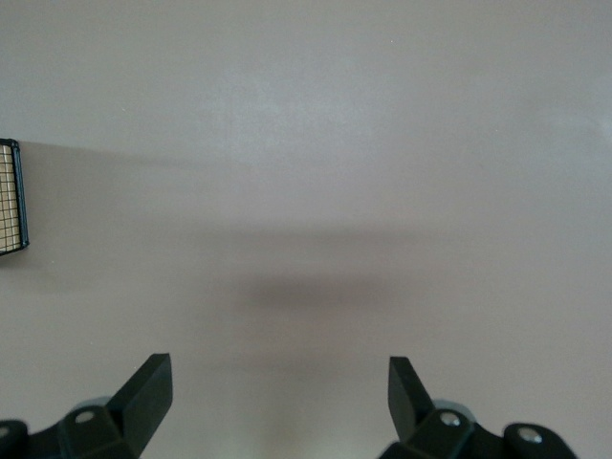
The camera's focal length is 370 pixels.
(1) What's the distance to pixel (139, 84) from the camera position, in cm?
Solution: 51.8 cm.
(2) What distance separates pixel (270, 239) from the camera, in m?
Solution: 0.560 m.
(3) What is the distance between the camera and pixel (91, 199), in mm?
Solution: 542 mm.
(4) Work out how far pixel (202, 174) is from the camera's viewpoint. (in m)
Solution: 0.541 m.
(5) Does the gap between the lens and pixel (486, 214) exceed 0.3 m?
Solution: Yep.
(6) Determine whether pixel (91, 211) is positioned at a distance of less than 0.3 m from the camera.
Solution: Nope.
